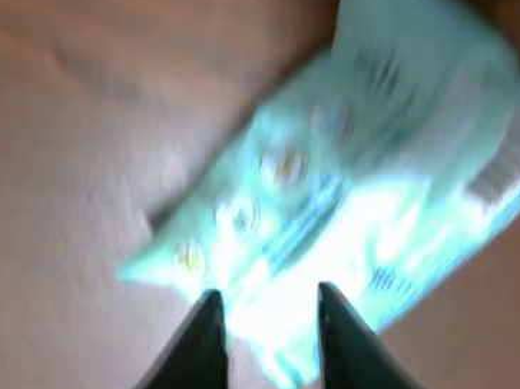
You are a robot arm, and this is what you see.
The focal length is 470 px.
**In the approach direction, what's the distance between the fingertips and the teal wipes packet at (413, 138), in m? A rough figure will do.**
0.05 m

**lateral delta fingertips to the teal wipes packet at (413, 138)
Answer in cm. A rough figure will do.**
4 cm right

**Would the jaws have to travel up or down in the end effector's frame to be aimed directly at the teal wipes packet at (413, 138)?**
up

